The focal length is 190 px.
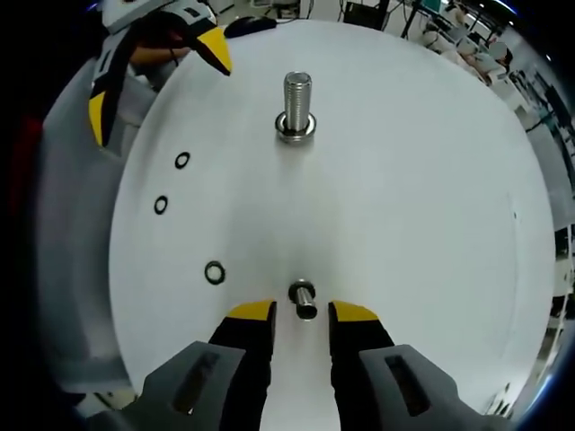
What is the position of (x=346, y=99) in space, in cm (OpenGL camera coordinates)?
(6.0, 13.8, -18.0)

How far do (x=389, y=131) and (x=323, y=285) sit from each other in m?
0.169

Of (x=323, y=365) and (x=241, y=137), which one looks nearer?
(x=323, y=365)

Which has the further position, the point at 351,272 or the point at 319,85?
the point at 319,85

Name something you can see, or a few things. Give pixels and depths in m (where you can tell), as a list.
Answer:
- small bolt [302,298]
- large bolt [296,106]: 0.123 m

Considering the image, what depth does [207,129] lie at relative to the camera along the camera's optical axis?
17.1 cm

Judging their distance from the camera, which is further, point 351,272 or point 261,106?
point 261,106

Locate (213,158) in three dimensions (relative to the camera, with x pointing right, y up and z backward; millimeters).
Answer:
(-76, 58, -163)

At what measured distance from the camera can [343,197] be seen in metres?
0.154

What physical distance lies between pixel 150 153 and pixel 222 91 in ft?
0.381

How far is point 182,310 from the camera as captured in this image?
0.434 feet

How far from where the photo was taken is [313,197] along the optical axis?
0.154 meters

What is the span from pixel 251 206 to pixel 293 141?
6.7cm

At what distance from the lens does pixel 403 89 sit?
0.191 metres

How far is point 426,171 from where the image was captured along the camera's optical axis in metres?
0.161

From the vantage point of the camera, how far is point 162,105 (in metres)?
0.187

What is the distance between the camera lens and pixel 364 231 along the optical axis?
0.484 feet

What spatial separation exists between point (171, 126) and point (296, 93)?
0.166 meters
